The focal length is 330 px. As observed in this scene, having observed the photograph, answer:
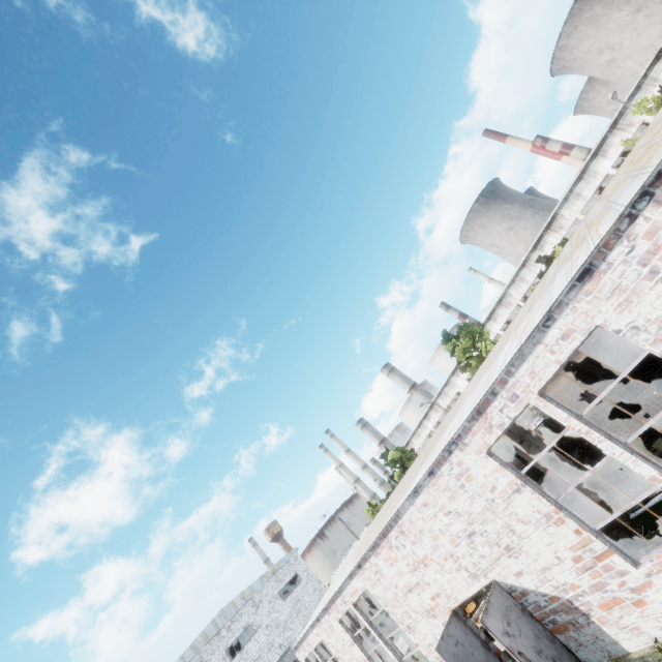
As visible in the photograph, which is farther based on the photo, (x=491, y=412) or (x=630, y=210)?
(x=491, y=412)

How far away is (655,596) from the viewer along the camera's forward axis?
20.4 feet

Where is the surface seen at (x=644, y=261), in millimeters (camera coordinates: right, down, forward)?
(4846, -1078, 5109)

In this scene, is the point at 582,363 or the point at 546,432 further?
the point at 546,432

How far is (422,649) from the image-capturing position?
11023 mm

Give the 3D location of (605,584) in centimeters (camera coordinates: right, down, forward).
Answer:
(560, 518, 675)

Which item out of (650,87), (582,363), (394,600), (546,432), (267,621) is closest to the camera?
(394,600)

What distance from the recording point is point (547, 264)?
62.7ft

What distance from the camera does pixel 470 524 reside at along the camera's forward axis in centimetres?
848

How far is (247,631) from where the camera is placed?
45906 millimetres

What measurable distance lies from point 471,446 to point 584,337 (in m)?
3.50

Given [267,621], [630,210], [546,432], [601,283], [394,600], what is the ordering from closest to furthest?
[630,210]
[601,283]
[394,600]
[546,432]
[267,621]

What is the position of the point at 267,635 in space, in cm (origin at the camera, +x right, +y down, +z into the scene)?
(-623, 2985, 3244)

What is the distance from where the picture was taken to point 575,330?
5922mm

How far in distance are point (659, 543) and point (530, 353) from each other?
6247mm

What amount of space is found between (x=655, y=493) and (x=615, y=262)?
536cm

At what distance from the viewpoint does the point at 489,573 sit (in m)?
8.49

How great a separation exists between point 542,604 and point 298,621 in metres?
36.1

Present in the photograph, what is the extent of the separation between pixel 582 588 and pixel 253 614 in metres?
37.5

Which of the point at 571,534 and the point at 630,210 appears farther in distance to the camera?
the point at 571,534

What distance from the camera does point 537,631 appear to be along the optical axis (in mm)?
7766

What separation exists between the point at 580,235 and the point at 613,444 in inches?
196

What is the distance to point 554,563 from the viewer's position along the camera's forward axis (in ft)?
24.0
